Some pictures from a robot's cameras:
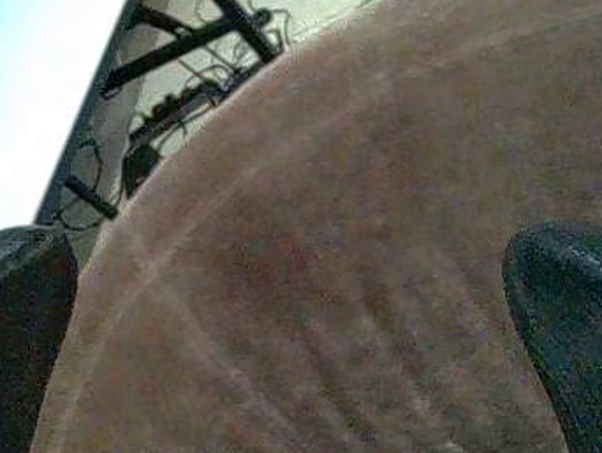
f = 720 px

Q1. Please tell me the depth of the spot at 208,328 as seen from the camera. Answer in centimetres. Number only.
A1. 46.4

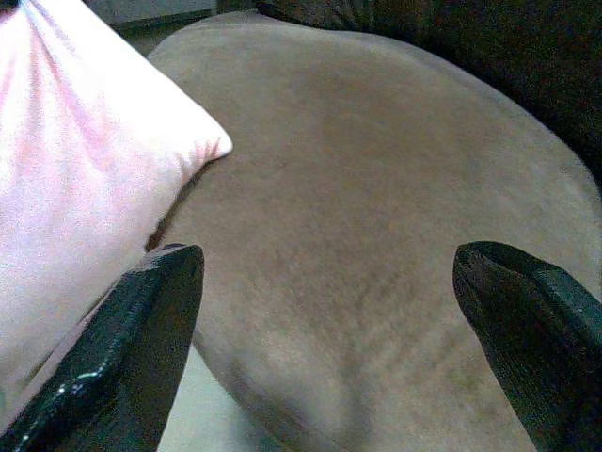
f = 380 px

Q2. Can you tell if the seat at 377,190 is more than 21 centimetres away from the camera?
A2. yes

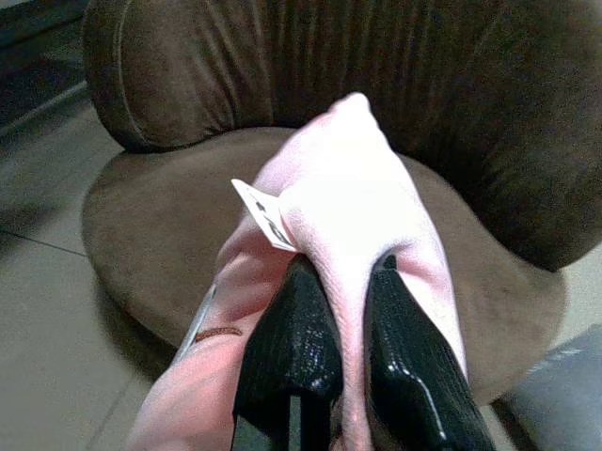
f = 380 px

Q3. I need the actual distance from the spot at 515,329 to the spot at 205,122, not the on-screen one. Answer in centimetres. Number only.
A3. 61.0

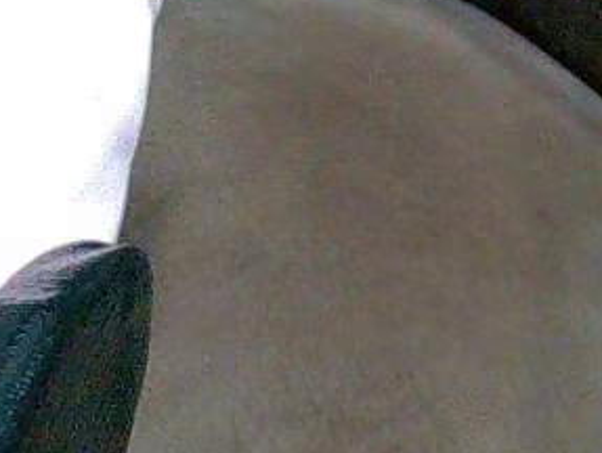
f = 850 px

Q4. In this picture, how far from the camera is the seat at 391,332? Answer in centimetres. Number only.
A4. 47.2

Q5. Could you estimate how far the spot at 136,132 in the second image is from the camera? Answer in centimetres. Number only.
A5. 29.3

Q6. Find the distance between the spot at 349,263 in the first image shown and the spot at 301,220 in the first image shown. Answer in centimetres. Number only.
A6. 3.8

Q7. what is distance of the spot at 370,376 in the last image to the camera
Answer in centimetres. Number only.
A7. 45.4

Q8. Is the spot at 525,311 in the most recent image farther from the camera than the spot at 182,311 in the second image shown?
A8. yes

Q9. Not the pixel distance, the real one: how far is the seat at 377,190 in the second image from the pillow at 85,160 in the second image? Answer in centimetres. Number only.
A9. 24.1

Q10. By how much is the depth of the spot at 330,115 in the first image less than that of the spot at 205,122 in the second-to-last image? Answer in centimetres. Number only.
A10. 28.1

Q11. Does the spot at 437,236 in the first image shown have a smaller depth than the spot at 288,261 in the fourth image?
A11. yes

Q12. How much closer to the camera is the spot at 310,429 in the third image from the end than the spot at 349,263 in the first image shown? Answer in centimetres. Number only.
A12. 16.0

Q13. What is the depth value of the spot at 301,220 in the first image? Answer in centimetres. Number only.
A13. 43.5

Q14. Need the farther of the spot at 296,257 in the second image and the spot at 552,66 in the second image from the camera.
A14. spot at 552,66 in the second image

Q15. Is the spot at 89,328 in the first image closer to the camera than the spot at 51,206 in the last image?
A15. no

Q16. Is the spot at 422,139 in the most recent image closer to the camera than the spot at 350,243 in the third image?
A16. no

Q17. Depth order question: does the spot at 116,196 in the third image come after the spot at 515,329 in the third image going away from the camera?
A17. yes

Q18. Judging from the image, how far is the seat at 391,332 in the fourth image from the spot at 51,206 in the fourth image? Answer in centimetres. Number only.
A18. 29.8

